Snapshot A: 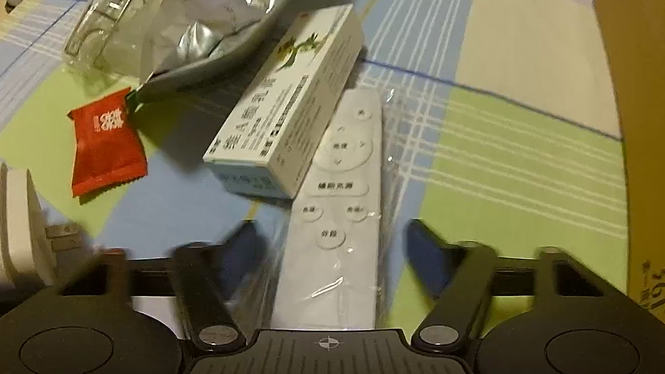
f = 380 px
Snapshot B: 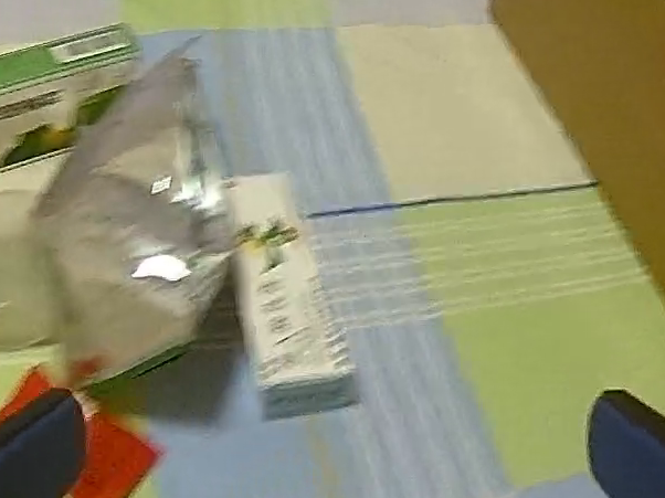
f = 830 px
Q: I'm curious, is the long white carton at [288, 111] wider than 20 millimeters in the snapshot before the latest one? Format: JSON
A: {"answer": true}
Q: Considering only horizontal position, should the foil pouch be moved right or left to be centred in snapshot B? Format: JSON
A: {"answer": "right"}
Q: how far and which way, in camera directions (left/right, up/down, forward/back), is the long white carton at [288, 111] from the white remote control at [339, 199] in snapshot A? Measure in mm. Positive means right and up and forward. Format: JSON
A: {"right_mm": -23, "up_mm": 39, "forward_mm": 9}
